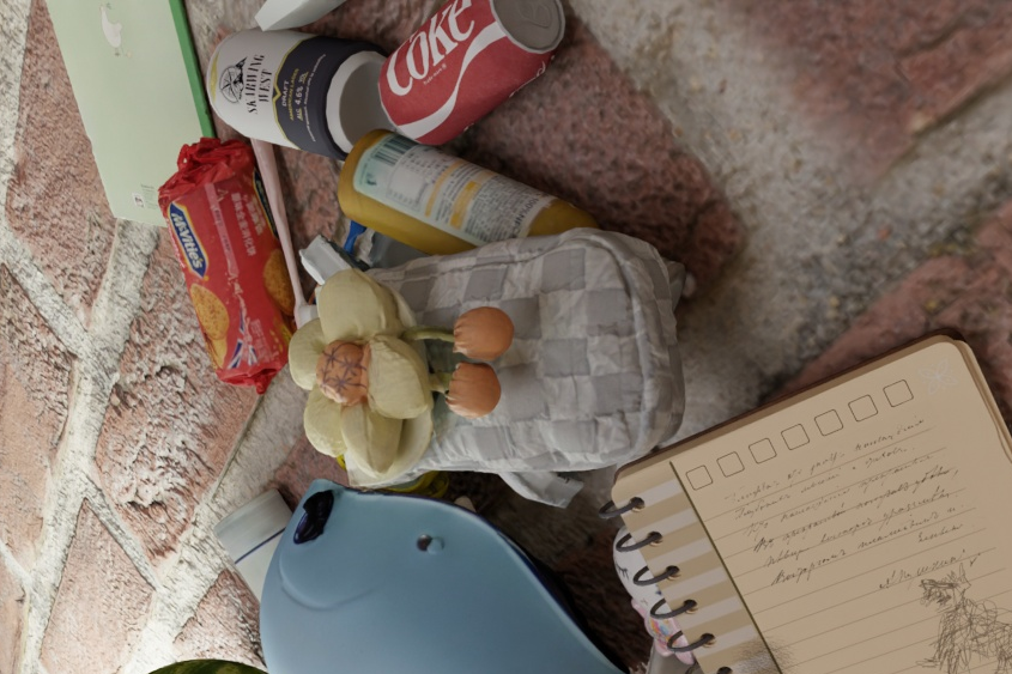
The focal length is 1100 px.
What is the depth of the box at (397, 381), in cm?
63.3
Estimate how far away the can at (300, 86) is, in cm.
63.7
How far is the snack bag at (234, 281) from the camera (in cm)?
76.9
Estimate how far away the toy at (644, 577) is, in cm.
60.3
